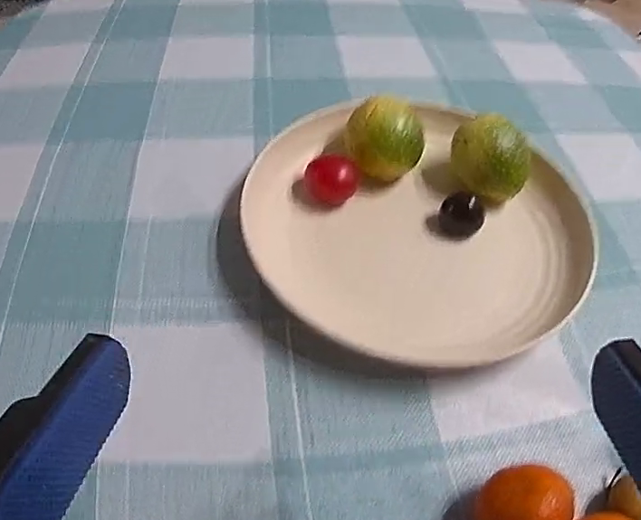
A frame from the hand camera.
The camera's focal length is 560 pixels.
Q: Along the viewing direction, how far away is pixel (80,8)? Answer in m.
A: 0.573 metres.
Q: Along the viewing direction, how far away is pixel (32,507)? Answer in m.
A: 0.074 metres.
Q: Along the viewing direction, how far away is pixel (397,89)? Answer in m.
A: 0.483 metres.
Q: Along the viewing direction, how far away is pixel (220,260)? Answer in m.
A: 0.348 metres.
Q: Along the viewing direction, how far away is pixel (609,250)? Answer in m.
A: 0.365 metres.
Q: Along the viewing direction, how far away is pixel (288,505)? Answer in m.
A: 0.252 metres.
